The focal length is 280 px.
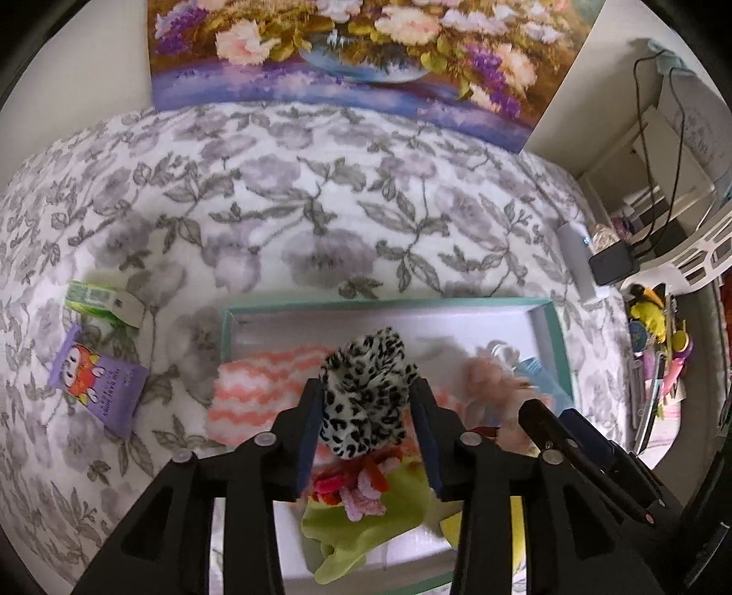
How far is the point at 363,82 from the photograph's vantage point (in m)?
0.28

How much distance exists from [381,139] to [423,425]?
32.4cm

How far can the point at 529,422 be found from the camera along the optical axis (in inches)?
5.28

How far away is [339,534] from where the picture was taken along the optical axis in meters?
0.13

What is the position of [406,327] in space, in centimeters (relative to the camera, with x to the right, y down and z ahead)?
(3.3, 1.1, 22.3)

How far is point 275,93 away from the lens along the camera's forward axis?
279 millimetres

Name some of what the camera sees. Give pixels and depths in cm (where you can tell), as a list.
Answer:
- green box (104, 304)
- green cloth (366, 527): 13.0 cm
- purple wipes pack (99, 385)
- black-and-white leopard scrunchie (366, 392): 13.1 cm
- flower painting (366, 59)
- grey floral bedspread (319, 206): 24.5 cm

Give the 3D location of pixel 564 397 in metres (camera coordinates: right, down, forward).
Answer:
(0.170, 0.070, 0.187)

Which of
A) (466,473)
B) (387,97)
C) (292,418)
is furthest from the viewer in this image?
(387,97)

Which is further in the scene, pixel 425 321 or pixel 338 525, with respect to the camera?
pixel 425 321

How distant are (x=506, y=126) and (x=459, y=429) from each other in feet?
1.46

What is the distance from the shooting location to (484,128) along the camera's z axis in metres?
0.33

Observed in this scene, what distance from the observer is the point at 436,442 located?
0.269 feet

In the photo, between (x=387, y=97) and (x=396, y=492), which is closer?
(x=396, y=492)

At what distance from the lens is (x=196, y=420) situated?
168 mm

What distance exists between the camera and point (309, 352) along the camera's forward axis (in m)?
0.19

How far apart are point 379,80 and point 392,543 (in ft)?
1.64

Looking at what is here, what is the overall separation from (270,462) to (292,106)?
39.4cm
